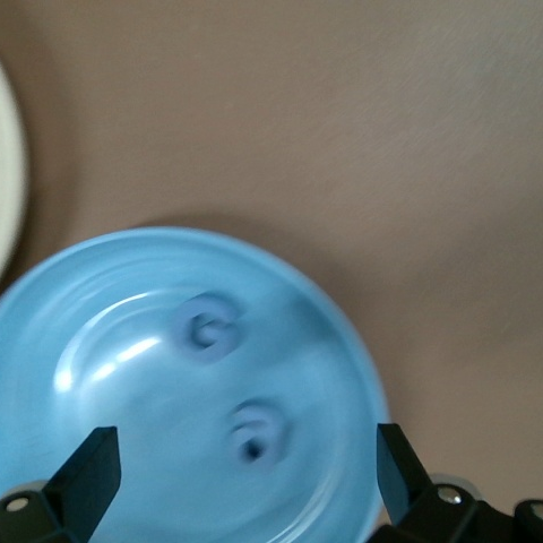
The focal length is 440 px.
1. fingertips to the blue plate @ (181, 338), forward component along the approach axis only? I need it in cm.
Roughly 4.7 centimetres.
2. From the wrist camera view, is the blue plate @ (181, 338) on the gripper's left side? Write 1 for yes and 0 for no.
1
